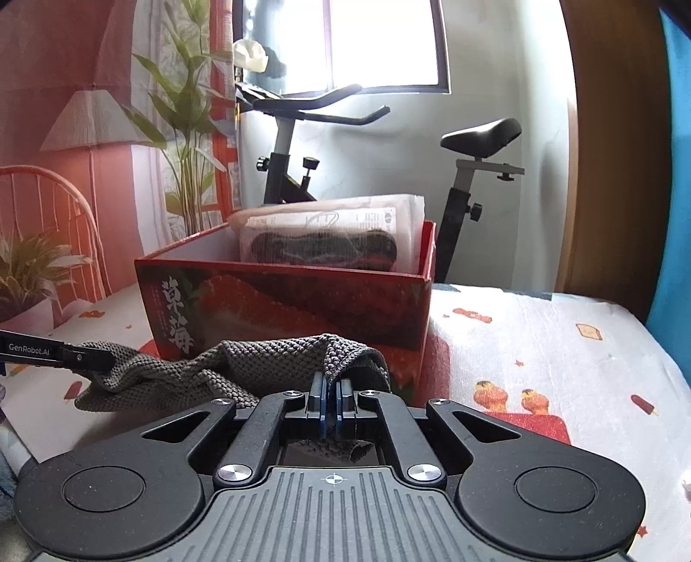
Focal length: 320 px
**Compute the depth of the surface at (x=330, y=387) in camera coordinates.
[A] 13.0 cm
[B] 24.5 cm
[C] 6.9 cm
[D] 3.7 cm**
A

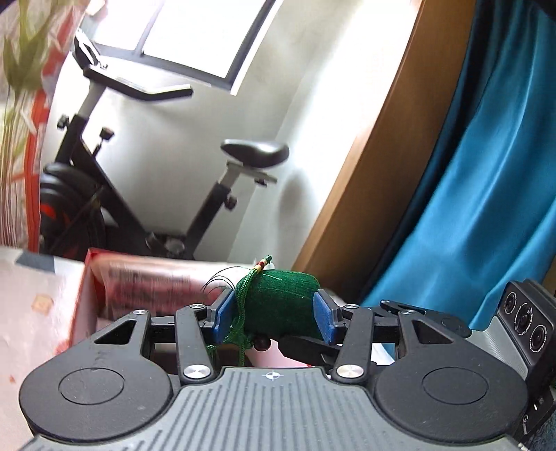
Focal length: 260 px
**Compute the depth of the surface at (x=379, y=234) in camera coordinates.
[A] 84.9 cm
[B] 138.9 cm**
A

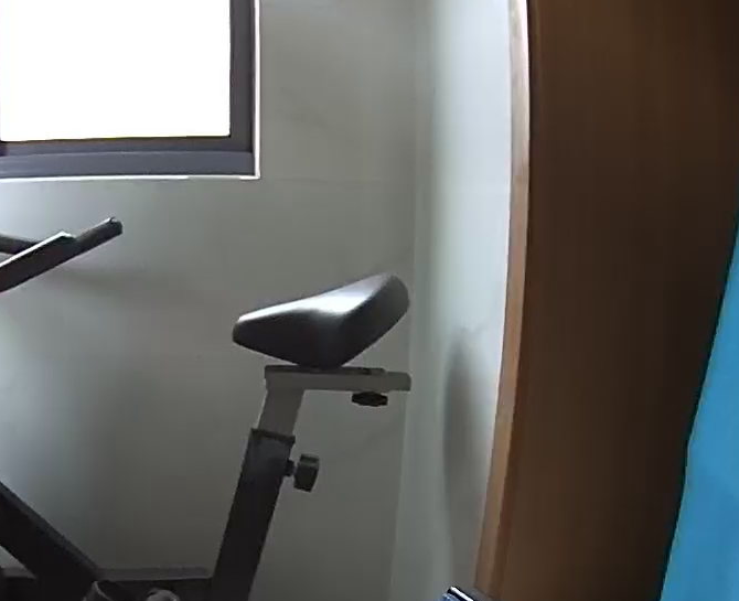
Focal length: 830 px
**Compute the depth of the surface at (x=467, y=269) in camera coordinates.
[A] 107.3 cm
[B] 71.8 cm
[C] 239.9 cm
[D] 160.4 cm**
A

